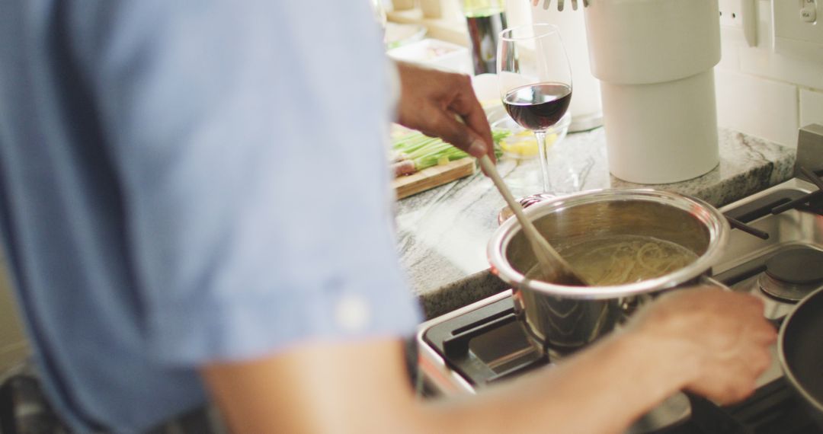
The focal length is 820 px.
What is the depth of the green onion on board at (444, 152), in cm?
143.7
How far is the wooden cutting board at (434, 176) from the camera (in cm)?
137.7
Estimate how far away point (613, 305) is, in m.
0.827
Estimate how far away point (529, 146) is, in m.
1.421
